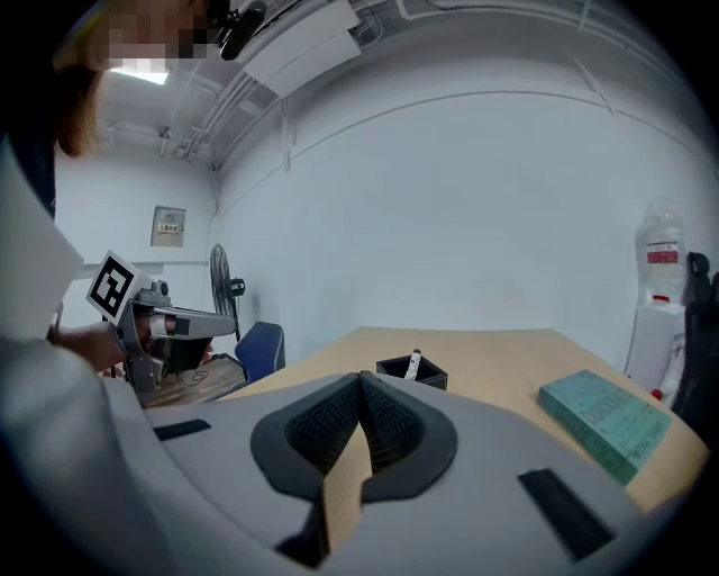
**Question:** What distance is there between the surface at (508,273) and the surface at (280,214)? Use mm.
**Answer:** Straight line: 1564 mm.

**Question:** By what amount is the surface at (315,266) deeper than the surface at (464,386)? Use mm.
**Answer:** Roughly 780 mm.

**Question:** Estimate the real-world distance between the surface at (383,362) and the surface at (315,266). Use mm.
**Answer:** Roughly 938 mm.

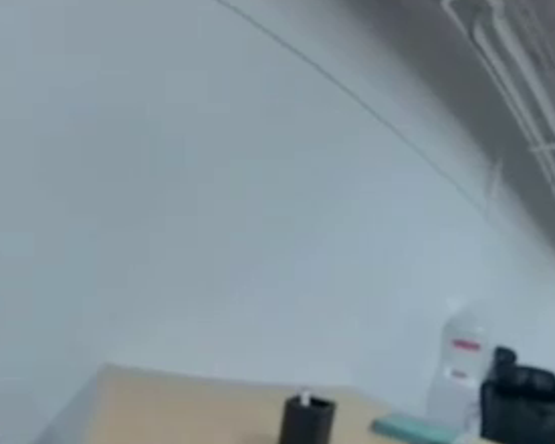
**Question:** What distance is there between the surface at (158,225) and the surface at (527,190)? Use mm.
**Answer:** Straight line: 3079 mm.

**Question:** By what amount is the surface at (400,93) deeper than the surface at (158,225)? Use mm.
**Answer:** Roughly 556 mm.

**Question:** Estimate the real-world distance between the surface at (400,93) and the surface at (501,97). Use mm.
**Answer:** Roughly 1472 mm.

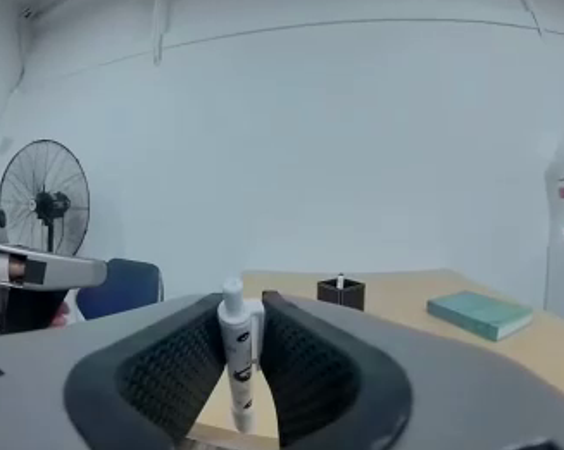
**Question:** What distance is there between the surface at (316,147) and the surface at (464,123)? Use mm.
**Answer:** Straight line: 795 mm.

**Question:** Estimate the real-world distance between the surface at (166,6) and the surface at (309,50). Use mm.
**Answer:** Roughly 1133 mm.

